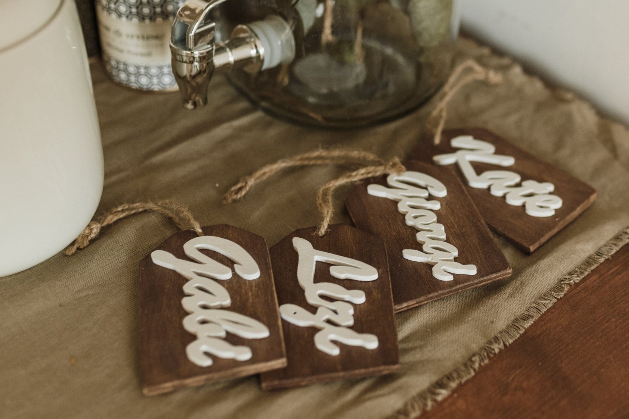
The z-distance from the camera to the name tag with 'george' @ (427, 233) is 44.7 cm.
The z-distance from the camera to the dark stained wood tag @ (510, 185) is 48.6 cm.
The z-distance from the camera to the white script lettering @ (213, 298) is 39.8 cm.
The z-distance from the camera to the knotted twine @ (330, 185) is 46.8 cm.
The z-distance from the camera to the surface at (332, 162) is 49.9 cm.
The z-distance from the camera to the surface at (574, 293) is 44.8 cm.
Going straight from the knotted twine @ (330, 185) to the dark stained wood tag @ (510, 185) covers 10.5 cm.
